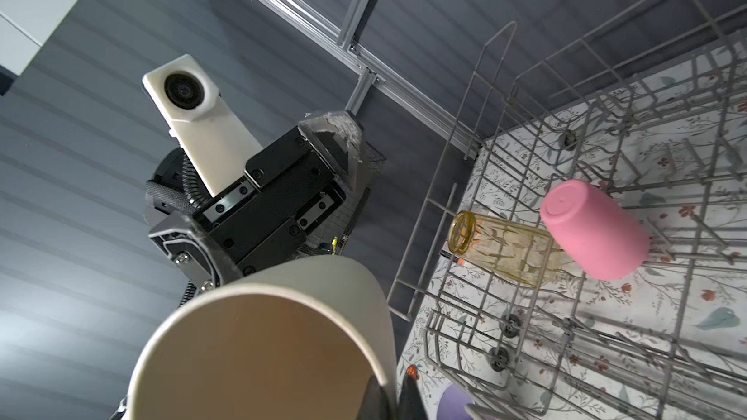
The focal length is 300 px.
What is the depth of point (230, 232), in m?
0.20
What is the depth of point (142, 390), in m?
0.08
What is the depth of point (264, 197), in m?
0.21
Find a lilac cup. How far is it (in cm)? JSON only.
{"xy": [455, 417], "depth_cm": 42.6}
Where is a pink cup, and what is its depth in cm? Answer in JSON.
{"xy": [597, 232], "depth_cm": 32.8}
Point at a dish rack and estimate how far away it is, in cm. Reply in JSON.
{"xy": [663, 381], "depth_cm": 31.6}
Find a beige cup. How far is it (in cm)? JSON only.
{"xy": [256, 366], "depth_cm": 12.8}
